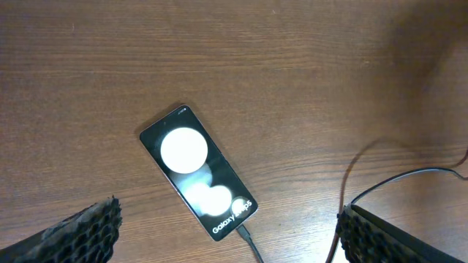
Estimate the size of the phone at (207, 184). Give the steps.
Physical span ≈ 16.2 cm
Endpoints: (161, 119), (237, 226)
Span in the image = √((237 − 161)² + (226 − 119)²) = 131 px
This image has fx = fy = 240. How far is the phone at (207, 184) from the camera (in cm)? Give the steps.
Depth = focal length × physical span ÷ span in the image = 240 × 16.2 ÷ 131 = 29.7 cm
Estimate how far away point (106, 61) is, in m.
0.285
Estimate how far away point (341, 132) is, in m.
0.347
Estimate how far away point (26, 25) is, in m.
0.270
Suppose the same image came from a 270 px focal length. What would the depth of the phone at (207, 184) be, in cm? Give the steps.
Depth = focal length × physical span ÷ span in the image = 270 × 16.2 ÷ 131 = 33.4 cm
